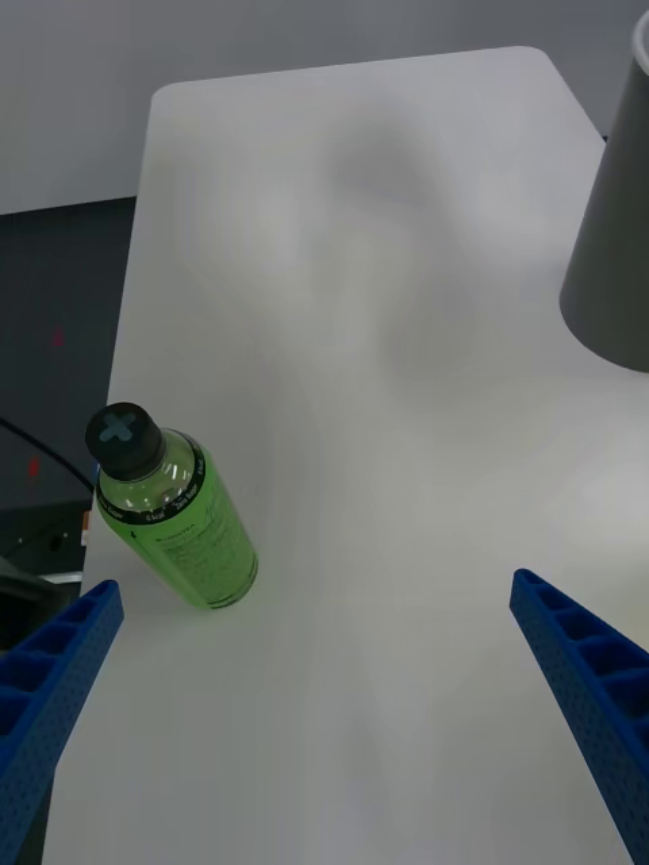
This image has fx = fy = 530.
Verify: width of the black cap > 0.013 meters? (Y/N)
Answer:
Y
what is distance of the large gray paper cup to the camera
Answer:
Looking through the camera, the large gray paper cup is about 0.450 meters away.
